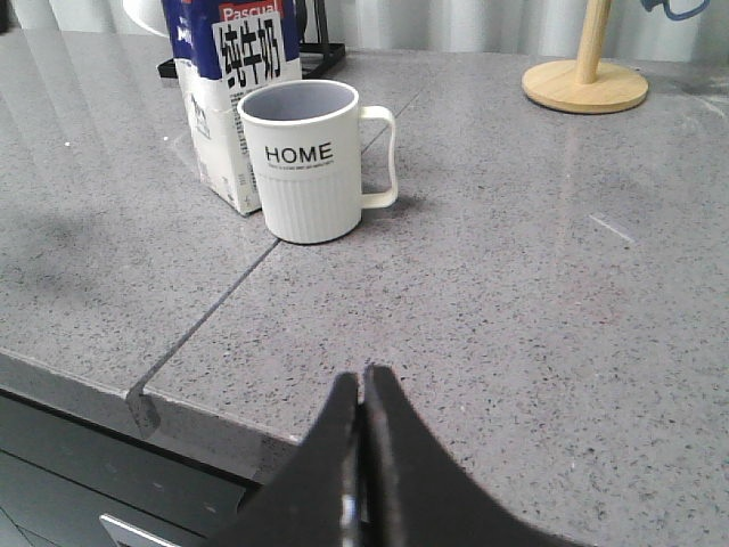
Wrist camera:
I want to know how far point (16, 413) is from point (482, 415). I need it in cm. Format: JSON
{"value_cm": 36.9}
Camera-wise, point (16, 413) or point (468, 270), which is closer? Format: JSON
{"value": "point (468, 270)"}
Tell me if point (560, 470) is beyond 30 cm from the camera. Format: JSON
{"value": false}
